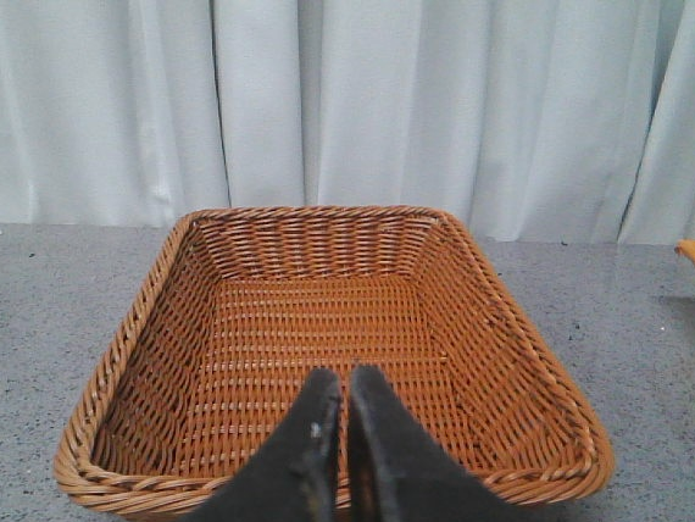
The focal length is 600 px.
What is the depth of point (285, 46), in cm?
57.2
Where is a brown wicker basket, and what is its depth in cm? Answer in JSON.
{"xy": [256, 298], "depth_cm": 49.3}
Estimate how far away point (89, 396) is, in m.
0.283
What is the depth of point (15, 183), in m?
0.660
